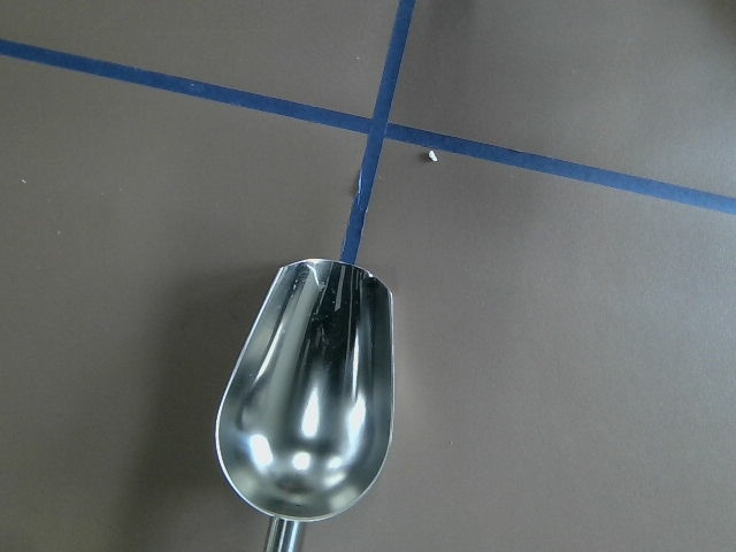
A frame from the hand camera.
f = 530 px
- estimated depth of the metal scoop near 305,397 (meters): 0.315
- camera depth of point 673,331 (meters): 0.340
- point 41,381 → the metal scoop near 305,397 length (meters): 0.174
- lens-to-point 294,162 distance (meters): 0.344
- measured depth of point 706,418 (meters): 0.339
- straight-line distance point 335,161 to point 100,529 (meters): 0.278
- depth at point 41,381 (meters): 0.340
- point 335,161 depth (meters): 0.344
